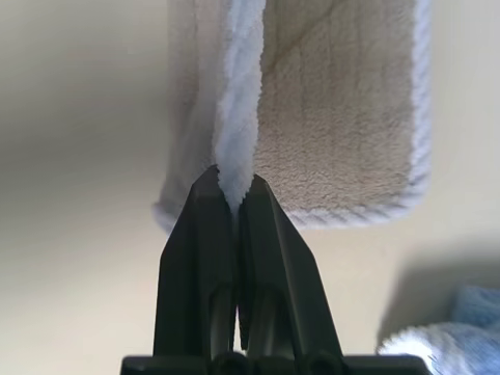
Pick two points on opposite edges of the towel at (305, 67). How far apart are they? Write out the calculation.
Actual size ≈ 12.1 cm
Edge pixels: (169, 65), (427, 69)
Size in the image = √((427 - 169)² + (69 - 65)²) = 258 px
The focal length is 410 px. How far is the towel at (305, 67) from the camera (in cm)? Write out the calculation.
Distance from the camera = focal length · actual size / size in the image = 410 · 12.1 / 258 = 19.2 cm
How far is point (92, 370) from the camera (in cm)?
20.7
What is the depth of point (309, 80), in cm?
18.7
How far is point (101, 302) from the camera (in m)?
0.204
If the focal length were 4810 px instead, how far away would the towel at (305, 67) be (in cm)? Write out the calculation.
Distance from the camera = focal length · actual size / size in the image = 4810 · 12.1 / 258 = 225.6 cm
